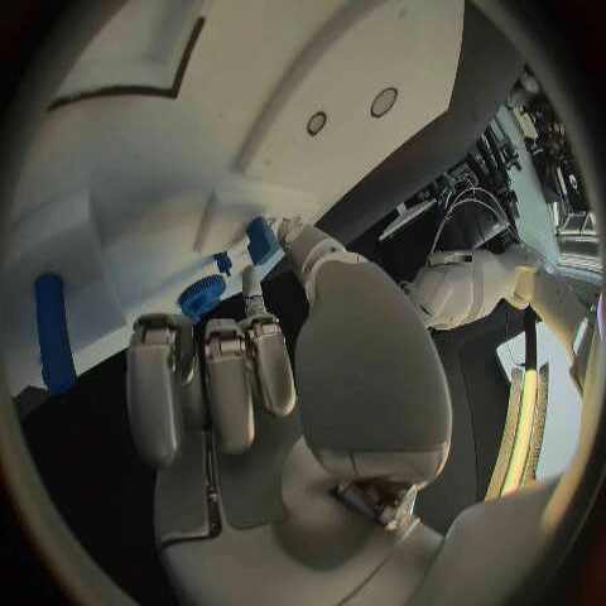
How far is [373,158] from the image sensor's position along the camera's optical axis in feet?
0.461

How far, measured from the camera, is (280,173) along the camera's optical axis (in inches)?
3.79

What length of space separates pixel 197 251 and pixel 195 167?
0.239 feet

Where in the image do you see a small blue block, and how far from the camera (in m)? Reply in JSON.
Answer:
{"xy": [261, 239], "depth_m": 0.123}

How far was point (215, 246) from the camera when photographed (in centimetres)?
12.2

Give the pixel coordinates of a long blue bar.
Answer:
(51, 331)

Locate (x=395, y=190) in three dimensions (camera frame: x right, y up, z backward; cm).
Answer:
(20.8, 19.1, -30.2)

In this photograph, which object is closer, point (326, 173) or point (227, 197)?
point (227, 197)

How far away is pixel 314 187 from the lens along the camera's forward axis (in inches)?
5.46

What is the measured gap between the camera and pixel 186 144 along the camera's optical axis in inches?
1.97

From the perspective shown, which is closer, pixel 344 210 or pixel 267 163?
pixel 267 163

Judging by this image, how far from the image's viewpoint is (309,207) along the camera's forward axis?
0.555ft

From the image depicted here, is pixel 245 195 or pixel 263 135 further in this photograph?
pixel 245 195

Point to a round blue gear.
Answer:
[201,297]

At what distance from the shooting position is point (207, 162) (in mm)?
65

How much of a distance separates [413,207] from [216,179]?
5.339ft

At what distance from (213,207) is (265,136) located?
4.5 centimetres

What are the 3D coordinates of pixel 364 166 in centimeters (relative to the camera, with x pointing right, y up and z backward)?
(6.7, 11.2, -14.8)

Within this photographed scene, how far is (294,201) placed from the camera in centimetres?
14.0

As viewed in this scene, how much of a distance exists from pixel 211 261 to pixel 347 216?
0.824ft
